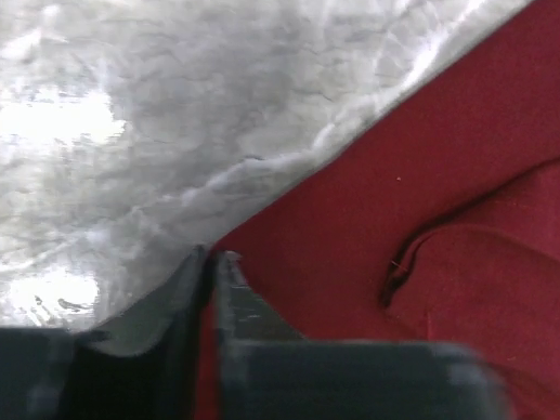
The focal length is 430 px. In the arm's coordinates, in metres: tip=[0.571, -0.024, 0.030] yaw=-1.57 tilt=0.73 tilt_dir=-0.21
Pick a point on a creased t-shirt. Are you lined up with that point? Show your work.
Creased t-shirt: at (444, 217)
Spot straight below the gripper: (206, 255)
Offset right in the image ≈ 0.088 m
Offset up in the image ≈ 0.014 m
Image right, in the arm's axes = (cos(yaw), sin(yaw)) = (cos(-1.57), sin(-1.57)) = (0.001, -1.000)
Image up, in the arm's axes = (-sin(yaw), cos(yaw)) = (1.000, 0.001)
Move = offset right × image right + offset up × image up = 0.088 × (0.001, -1.000) + 0.014 × (1.000, 0.001) = (0.014, -0.088) m
Target = tip + move = (0.571, -0.024) + (0.014, -0.088) = (0.585, -0.112) m
Length of the move = √(0.014² + (-0.088)²) = 0.089 m
Lined up (within 0.02 m)? 0.089 ≥ 0.02, so no
